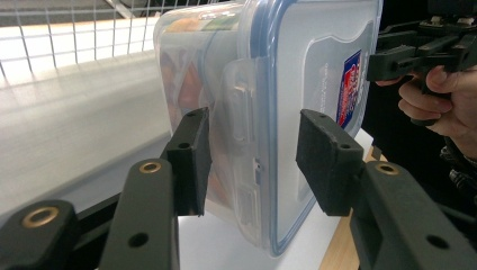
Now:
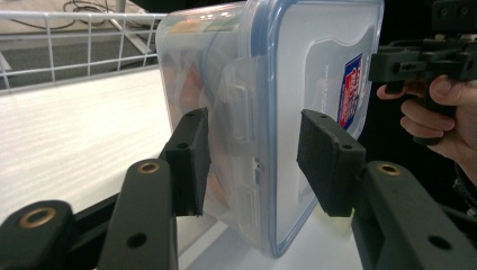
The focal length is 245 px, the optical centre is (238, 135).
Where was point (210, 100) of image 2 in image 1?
moved
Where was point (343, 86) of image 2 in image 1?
moved
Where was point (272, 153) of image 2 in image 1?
moved
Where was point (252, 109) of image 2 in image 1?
moved
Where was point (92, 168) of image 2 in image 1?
[36, 56]
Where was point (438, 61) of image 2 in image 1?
moved
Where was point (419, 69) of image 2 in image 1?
moved
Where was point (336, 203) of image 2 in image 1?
on the gripper
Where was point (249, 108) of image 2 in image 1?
moved
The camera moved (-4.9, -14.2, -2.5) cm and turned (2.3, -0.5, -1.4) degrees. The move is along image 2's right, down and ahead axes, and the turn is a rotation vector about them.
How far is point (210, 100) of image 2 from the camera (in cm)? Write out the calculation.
Match in image 1: it moved, so can't triangulate
Depth by eye ≈ 12.7 cm
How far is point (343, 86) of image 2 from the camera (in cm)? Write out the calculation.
Match in image 1: it moved, so can't triangulate
Depth by eye ≈ 19.9 cm
